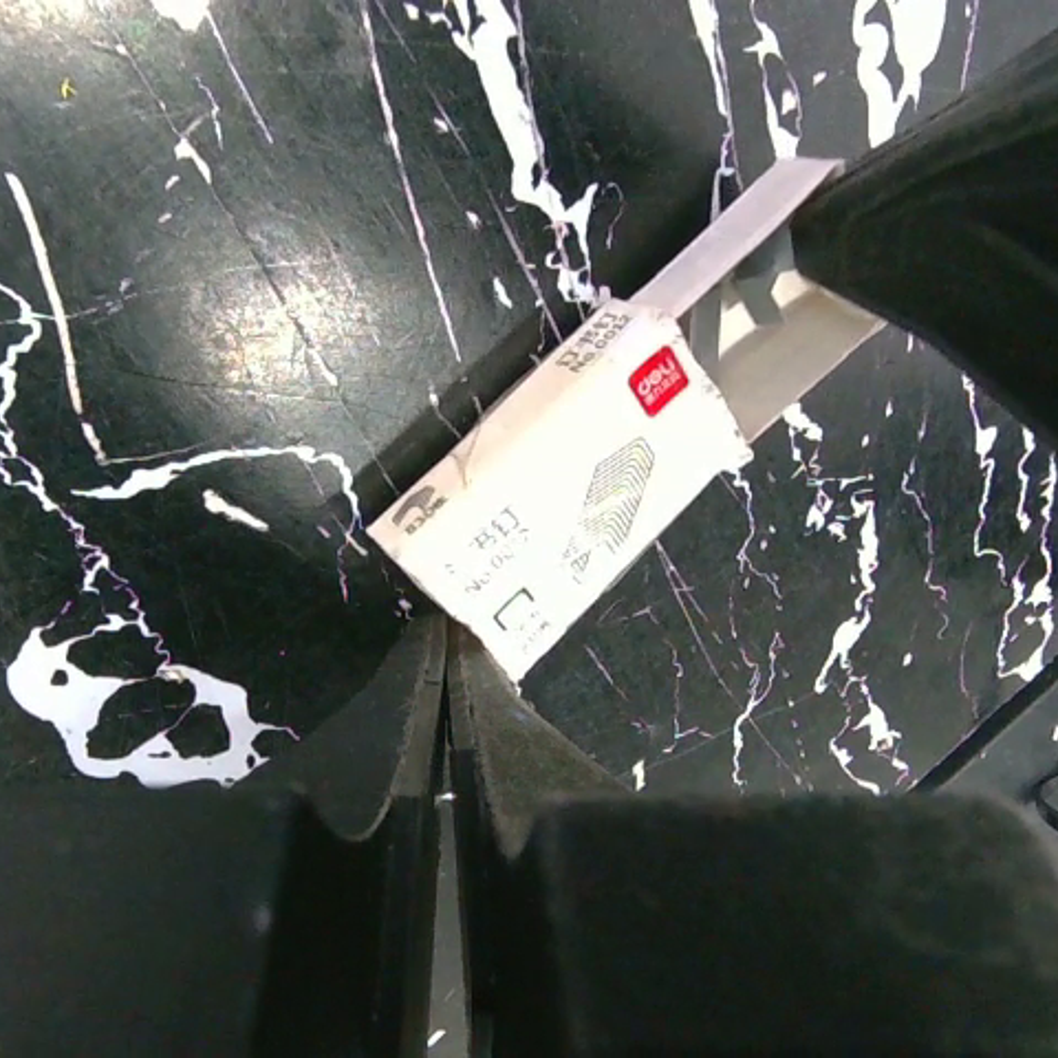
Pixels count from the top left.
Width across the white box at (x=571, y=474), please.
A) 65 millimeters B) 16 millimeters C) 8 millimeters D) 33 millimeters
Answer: D
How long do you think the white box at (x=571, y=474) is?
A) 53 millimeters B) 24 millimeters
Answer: A
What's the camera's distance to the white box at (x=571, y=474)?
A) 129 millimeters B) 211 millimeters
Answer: A
